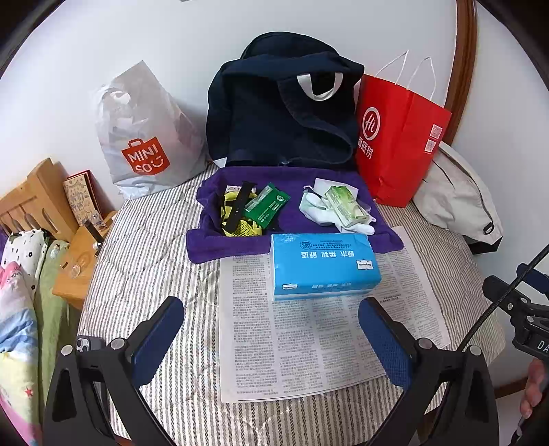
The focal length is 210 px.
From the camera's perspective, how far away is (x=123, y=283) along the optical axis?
1.005 feet

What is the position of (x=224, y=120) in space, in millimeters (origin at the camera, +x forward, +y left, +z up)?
(448, 114, 286)

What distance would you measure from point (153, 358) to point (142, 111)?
38.2 cm

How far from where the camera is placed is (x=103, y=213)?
2.165 ft

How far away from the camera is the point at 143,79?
23.1cm

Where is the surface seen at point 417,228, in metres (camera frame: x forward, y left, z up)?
(0.412, -0.347, 0.023)

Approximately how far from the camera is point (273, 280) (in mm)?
267

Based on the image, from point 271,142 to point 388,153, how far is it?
27.5 cm

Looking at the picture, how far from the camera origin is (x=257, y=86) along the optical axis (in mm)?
382

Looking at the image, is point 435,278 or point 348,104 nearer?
point 435,278

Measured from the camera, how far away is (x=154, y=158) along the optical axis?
0.36m

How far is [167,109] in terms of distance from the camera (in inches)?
12.46

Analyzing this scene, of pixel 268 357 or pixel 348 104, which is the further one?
pixel 348 104

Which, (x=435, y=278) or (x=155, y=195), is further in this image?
(x=155, y=195)

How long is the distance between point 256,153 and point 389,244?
33.8cm

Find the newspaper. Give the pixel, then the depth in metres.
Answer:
[309,346], 0.258 metres

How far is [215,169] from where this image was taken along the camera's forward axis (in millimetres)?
518

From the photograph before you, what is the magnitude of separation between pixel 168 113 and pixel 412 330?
23.04 inches

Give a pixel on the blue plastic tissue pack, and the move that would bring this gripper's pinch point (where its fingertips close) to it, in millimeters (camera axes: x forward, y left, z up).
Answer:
[323, 262], offset (147, -71, 3)
